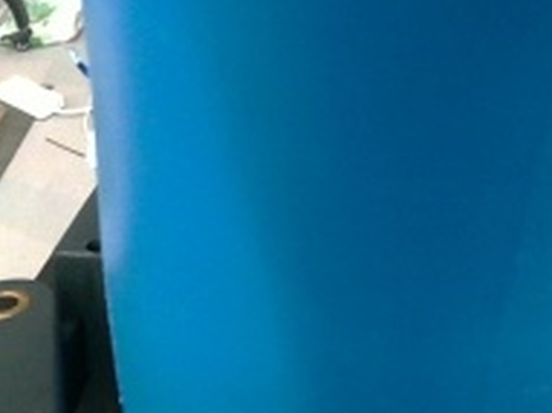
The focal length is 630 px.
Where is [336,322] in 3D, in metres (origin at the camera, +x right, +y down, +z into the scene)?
(0.005, 0.009, 0.052)

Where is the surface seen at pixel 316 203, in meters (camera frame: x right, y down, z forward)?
(0.003, 0.000, 0.047)

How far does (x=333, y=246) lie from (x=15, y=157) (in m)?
1.681

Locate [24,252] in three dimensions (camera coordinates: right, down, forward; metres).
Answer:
(-0.535, 0.097, 1.340)

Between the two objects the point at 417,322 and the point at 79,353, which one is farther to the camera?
the point at 79,353

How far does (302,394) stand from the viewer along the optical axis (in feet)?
0.182

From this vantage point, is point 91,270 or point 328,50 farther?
point 91,270

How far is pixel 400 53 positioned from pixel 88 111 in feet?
5.865

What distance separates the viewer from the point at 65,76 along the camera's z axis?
1870mm

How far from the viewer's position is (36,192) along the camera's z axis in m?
1.488

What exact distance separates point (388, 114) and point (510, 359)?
2.4 centimetres

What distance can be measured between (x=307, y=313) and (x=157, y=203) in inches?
0.60

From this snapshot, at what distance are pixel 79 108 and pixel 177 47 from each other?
5.930ft

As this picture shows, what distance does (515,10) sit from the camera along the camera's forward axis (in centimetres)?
3.9

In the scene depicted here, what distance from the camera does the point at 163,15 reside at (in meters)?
0.047

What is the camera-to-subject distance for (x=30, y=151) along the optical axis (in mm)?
1605

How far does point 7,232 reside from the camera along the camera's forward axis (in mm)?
1384

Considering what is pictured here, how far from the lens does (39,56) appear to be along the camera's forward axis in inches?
77.62

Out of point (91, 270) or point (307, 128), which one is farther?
point (91, 270)

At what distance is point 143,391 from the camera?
6.5cm
